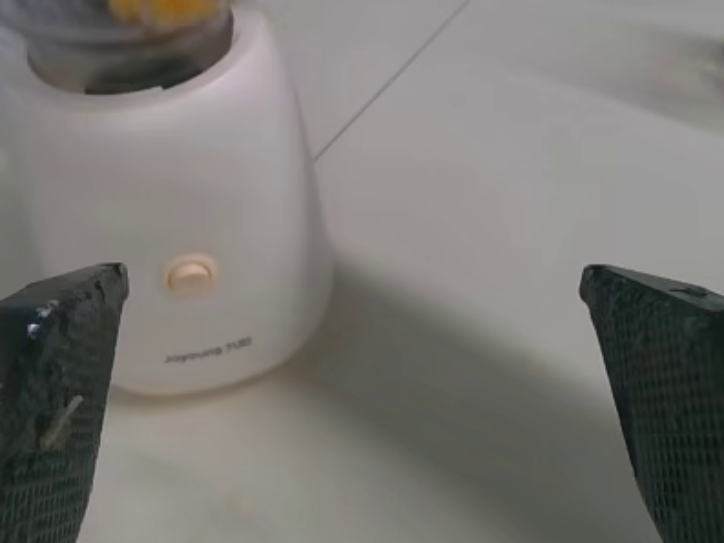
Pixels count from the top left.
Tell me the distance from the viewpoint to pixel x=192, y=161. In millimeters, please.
249 mm
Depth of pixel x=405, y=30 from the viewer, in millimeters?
518 mm
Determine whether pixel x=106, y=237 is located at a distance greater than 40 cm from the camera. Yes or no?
no
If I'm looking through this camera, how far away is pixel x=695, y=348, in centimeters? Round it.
8 cm
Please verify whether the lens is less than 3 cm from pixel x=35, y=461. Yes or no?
no
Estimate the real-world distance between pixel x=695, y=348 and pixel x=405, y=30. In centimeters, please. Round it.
48 cm
